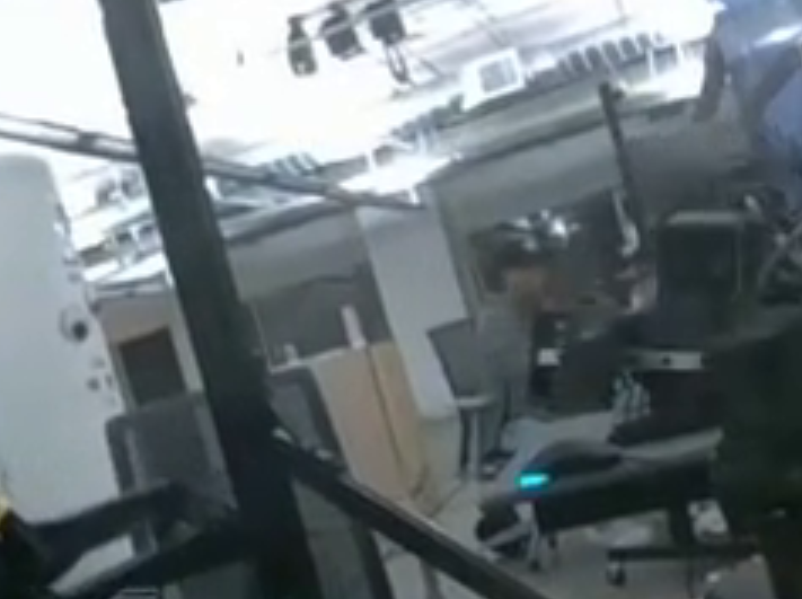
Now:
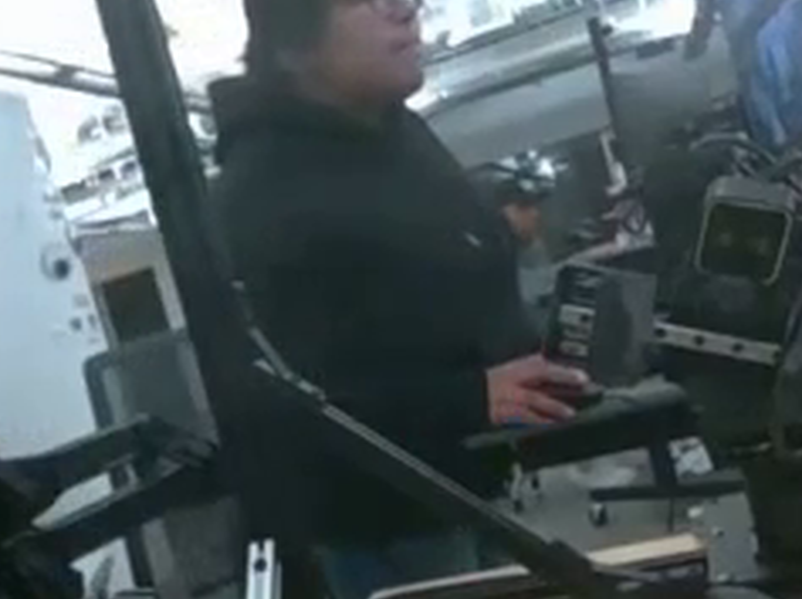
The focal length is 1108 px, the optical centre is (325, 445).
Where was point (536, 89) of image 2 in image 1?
[548, 152]
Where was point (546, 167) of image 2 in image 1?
[559, 227]
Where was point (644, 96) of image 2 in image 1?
[656, 158]
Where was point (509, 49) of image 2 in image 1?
[521, 112]
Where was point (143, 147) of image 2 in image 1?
[160, 210]
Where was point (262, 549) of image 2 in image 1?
out of view
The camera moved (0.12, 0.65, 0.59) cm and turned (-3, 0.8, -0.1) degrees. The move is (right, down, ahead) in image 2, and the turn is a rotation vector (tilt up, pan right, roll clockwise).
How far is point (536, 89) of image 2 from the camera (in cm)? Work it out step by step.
Same point in image 1: (548, 152)
Lens distortion: small
Corrected for the turn = (548, 152) rotated by (3, -0.8, 0.1) degrees = (536, 90)
Parallax in y = 90 − 89 = 1 px, too small to triangulate
Depth by eye ≈ 466.0 cm
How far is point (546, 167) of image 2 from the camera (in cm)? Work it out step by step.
Same point in image 1: (559, 227)
Lens distortion: small
Corrected for the turn = (559, 227) rotated by (3, -0.8, 0.1) degrees = (546, 167)
Parallax in x = 546 − 546 = 0 px, too small to triangulate
Depth by eye ≈ 467.4 cm
